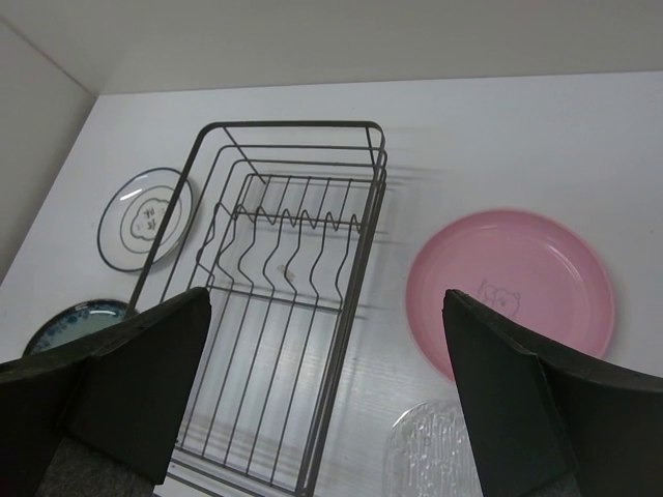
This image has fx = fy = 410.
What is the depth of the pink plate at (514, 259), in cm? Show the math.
Physical size ≈ 19.7 cm
Edges: (407, 304), (606, 274)
Size in the image = √((606 − 407)² + (304 − 274)²) = 201 px
Distance = focal length × physical size ÷ size in the image = 410 × 19.7 ÷ 201 = 40.2 cm
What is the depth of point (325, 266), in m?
0.51
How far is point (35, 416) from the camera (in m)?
0.07
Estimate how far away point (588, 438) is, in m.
0.06
